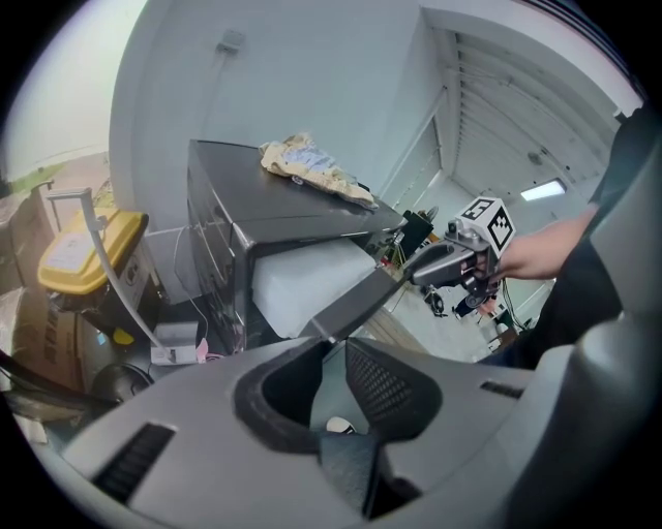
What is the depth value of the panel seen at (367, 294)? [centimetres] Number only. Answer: 15.0
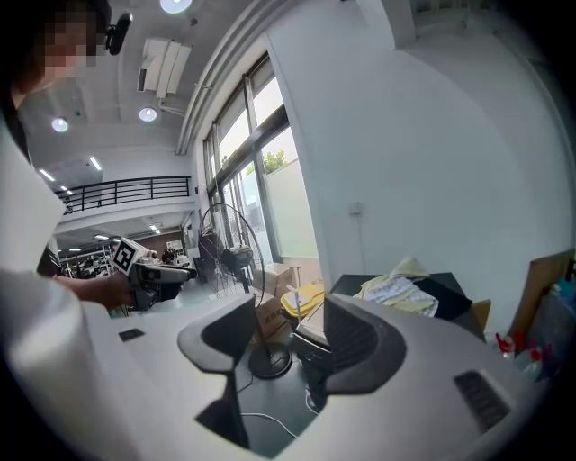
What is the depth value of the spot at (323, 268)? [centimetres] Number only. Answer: 116.2
